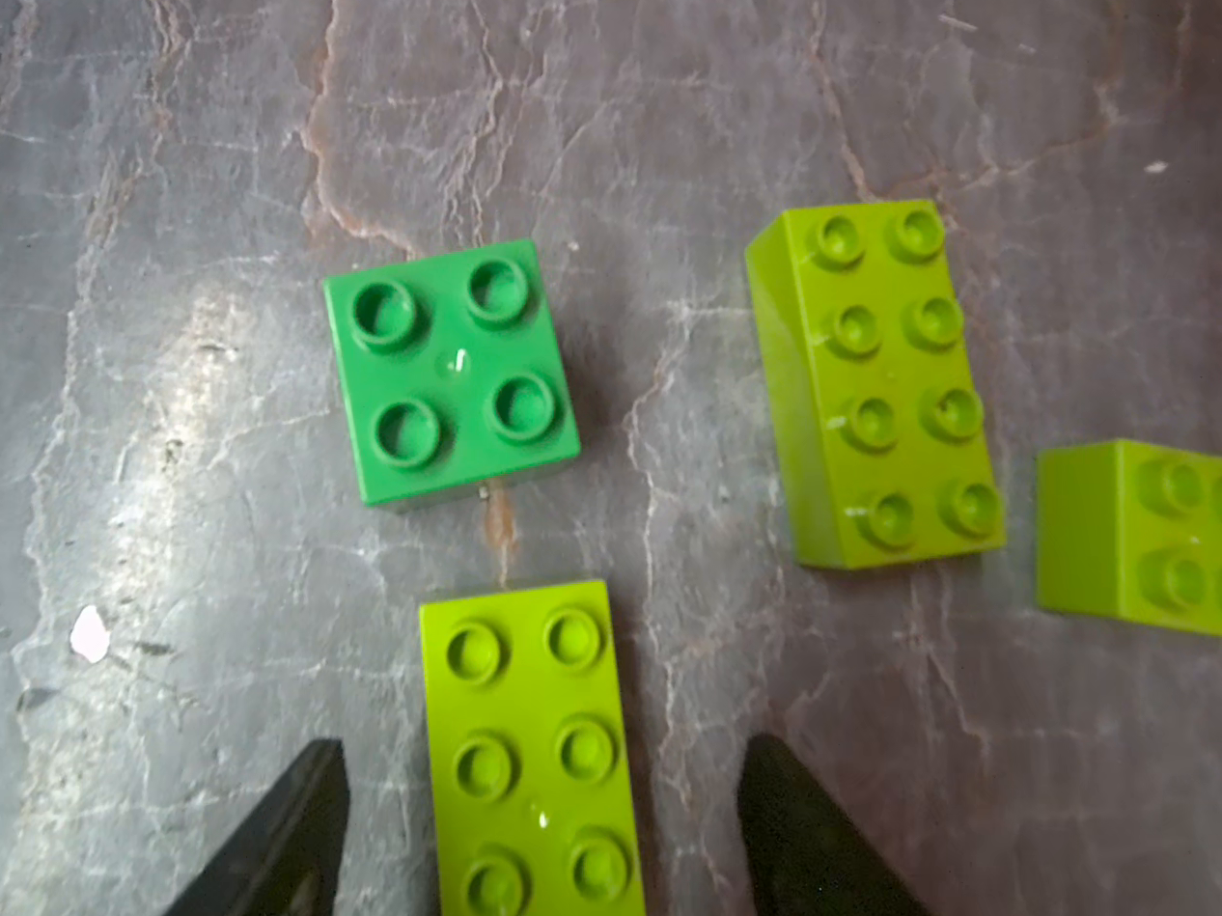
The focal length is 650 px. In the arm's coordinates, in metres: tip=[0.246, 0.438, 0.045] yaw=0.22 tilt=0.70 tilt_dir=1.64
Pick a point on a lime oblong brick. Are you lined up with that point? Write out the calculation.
Lime oblong brick: pixel (1158, 524)
Where the gripper would land if lowered vertically: (531, 764)
Error right in the image ≈ 0.118 m
Error up in the image ≈ 0.036 m
Image right, in the arm's axes = (cos(yaw), sin(yaw)) = (cos(0.22), sin(0.22)) = (0.976, 0.218)
Image up, in the arm's axes = (-sin(yaw), cos(yaw)) = (-0.218, 0.976)
Move = error right * image right + error up * image up = 0.118 * (0.976, 0.218) + 0.036 * (-0.218, 0.976) = (0.107, 0.061) m
New position = tip + move = (0.246, 0.438) + (0.107, 0.061) = (0.353, 0.499) m
Distance to move = sqrt(0.107^2 + 0.061^2) = 0.123 m
Lined up (within 0.02 m)? 0.123 >= 0.02, so no
